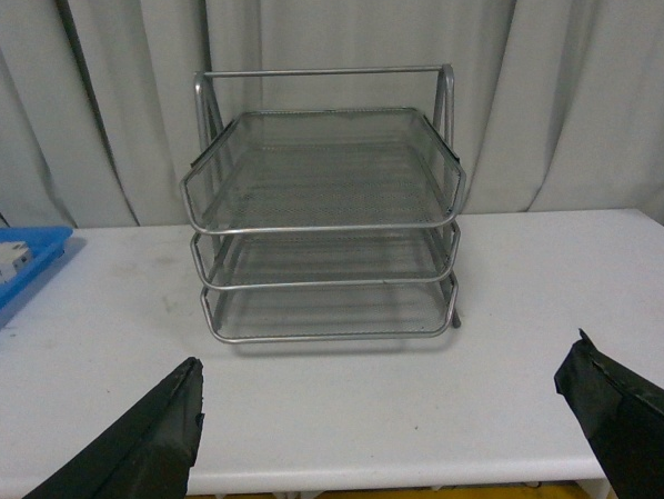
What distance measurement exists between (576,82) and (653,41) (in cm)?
10.5

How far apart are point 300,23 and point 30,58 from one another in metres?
0.36

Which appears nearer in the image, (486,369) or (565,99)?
(486,369)

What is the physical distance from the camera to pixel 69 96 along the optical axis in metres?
0.62

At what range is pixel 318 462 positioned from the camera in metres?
0.36

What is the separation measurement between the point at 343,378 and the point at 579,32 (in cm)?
54.6

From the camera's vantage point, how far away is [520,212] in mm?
757

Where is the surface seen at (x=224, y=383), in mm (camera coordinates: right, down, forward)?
(-108, 136, 443)

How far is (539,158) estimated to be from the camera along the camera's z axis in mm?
690

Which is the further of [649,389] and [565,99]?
[565,99]

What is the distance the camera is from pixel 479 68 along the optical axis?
0.63m

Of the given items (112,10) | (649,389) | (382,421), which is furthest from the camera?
(112,10)

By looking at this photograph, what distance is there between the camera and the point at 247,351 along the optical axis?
483 millimetres

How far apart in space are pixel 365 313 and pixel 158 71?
1.409 feet

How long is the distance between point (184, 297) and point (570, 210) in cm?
63.6

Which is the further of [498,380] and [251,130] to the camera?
[251,130]

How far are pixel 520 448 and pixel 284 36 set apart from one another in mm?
562

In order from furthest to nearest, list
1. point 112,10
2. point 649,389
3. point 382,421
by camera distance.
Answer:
point 112,10
point 382,421
point 649,389

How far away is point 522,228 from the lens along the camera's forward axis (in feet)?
2.36

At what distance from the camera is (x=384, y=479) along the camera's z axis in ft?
1.15

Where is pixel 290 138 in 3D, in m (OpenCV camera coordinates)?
(-0.065, -0.172, 0.690)

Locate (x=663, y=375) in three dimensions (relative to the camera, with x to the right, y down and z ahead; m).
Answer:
(0.338, 0.128, 0.445)

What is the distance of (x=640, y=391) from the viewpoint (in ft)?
0.26
